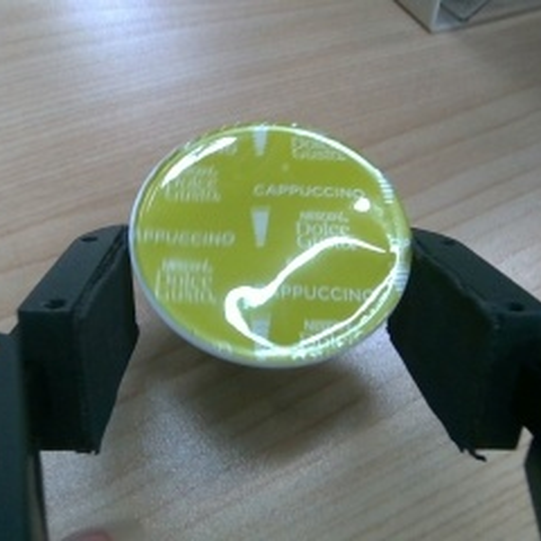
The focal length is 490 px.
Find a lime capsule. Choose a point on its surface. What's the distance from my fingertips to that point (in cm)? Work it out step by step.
Where the fingertips would meet: pixel (275, 279), depth ≈ 11.2 cm
Lime capsule: pixel (269, 233), depth ≈ 8.6 cm
Ahead = object depth − fingertip depth = 8.6 − 11.2 = -2.6 cm
Right of the fingertips ≈ -0.3 cm
Down from the fingertips ≈ -0.9 cm
Straight-line distance = √(ahead² + right² + down²) = √((-2.6)² + (-0.3)² + (-0.9)²) = 2.8 cm
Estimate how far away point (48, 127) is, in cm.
15.6
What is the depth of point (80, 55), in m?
0.176
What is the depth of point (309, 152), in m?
0.091
